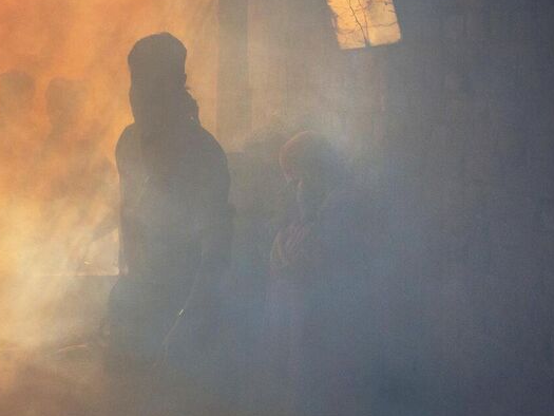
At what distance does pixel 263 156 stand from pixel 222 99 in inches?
64.1

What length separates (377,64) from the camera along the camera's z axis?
5148 mm

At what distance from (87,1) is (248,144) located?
5.44m

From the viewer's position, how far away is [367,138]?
5279mm

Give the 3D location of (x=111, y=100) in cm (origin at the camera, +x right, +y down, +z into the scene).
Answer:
(-279, -178, 1171)

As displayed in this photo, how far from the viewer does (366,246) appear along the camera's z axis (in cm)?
519

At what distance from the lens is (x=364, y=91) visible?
530cm

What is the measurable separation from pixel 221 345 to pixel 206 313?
0.33 meters

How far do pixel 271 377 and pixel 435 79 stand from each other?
2478 mm

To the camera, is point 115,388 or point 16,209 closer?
point 115,388

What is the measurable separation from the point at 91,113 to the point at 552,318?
8.68 meters

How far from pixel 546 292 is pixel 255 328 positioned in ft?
8.81

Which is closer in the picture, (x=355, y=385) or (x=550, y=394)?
(x=550, y=394)

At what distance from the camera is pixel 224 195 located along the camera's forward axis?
5.68m

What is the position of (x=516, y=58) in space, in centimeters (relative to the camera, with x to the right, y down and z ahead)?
(128, -82, 401)

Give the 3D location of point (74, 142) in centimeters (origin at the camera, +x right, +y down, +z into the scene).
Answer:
(-304, -99, 1049)

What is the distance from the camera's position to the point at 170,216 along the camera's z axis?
5.51m

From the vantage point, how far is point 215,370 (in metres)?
5.64

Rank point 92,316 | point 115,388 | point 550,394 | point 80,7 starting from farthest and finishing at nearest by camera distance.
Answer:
point 80,7 > point 92,316 > point 115,388 > point 550,394

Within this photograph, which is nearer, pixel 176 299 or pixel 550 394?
pixel 550 394

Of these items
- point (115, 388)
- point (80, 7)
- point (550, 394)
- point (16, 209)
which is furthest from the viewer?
point (80, 7)

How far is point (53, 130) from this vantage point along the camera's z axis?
10.3m

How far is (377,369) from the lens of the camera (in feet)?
17.6
